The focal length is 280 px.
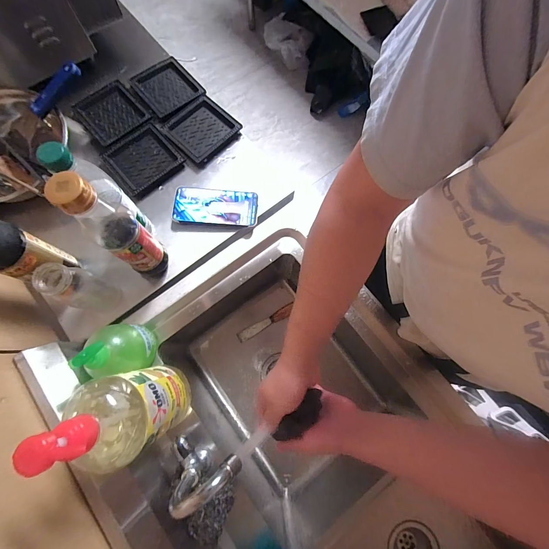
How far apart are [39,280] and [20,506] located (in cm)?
26.1

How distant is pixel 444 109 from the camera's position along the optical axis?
19.8 cm

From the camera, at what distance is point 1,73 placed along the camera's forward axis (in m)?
0.629

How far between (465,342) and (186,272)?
1.533 ft

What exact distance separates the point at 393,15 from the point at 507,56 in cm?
180.2

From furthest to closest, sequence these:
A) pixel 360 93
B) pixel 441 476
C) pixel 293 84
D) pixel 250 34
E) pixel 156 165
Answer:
1. pixel 250 34
2. pixel 293 84
3. pixel 360 93
4. pixel 156 165
5. pixel 441 476

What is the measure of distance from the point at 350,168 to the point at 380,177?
0.037 metres

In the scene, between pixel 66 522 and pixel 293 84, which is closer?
pixel 66 522

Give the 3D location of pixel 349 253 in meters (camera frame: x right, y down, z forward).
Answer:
(0.090, -0.025, 0.335)

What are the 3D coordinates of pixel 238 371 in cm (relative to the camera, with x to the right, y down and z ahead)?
(-9.4, 25.4, 72.8)

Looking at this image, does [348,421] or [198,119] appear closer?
[348,421]

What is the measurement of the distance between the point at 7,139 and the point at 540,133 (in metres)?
0.917

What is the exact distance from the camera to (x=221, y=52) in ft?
6.688

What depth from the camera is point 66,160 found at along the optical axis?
34.4 centimetres

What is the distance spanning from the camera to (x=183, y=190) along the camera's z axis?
1.882ft

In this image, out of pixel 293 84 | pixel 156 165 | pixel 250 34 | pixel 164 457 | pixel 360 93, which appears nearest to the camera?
pixel 164 457

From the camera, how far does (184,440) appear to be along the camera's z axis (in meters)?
0.451

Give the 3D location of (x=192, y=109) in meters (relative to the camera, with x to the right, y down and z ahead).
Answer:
(-0.189, -0.381, 0.641)

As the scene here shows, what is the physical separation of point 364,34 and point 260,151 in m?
0.780

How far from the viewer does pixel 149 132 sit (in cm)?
62.4

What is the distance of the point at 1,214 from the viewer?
0.612 metres

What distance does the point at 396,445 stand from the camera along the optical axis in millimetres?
369

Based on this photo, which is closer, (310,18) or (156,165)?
(156,165)
